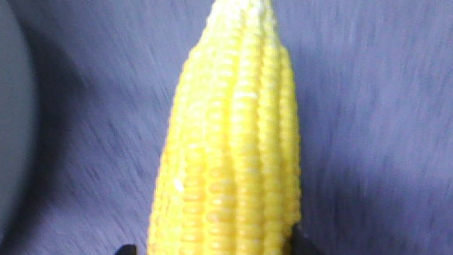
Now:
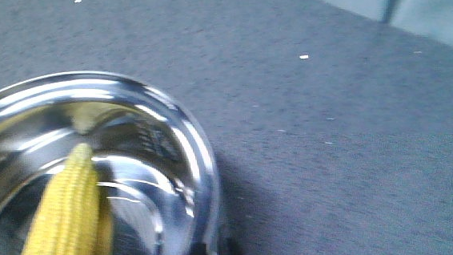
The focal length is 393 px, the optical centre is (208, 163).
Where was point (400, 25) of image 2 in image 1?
out of view
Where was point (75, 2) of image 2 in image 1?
out of view
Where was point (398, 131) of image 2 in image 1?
out of view
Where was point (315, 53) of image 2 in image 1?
out of view
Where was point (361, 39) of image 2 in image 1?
out of view
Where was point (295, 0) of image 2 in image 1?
out of view
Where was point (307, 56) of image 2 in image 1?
out of view
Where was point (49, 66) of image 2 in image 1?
out of view
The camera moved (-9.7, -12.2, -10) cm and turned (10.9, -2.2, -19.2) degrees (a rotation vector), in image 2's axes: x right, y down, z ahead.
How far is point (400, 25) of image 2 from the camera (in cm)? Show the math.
Same point in image 1: out of view, so can't triangulate
Depth ≈ 50.5 cm
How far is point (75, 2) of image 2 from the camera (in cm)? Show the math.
Same point in image 1: out of view, so can't triangulate
Depth ≈ 59.0 cm
